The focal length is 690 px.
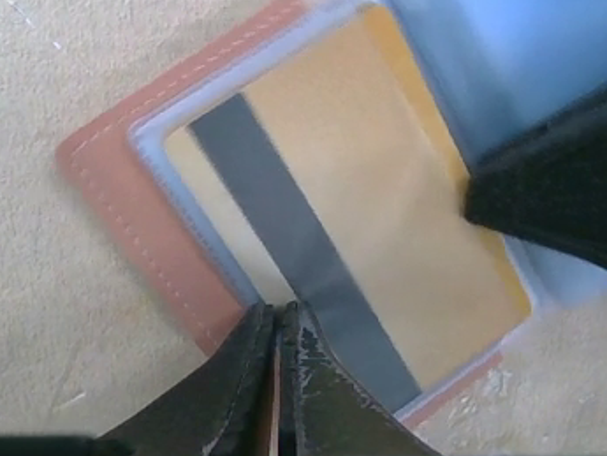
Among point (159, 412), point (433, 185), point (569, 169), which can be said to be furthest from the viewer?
point (433, 185)

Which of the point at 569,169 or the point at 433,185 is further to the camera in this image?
the point at 433,185

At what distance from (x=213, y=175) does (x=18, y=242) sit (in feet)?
0.138

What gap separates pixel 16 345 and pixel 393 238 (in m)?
0.085

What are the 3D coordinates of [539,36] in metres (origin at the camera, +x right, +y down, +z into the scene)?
(0.055, -0.045, 0.157)

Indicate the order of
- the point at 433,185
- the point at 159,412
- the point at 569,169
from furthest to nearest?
the point at 433,185, the point at 569,169, the point at 159,412

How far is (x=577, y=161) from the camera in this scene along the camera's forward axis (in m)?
0.133

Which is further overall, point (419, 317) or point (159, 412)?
point (419, 317)

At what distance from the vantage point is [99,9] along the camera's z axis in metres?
0.135

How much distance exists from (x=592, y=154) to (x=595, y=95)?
0.049ft

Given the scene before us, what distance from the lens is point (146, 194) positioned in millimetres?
145

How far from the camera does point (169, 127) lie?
14.4cm

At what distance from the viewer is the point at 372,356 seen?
16.3 cm

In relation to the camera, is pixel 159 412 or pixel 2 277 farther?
pixel 2 277

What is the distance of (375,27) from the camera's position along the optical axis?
0.149 meters

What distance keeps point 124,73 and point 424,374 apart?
0.323ft

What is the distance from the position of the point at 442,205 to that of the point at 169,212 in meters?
0.061

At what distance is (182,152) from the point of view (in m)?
0.145

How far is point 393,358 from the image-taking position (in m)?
0.164

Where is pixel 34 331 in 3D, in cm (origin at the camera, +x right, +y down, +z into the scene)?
(-5.7, 2.2, 14.6)

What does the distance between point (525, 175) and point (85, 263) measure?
0.307ft

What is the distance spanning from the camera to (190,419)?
0.083 meters

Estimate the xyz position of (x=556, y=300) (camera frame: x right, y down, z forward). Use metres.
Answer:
(0.065, 0.019, 0.176)
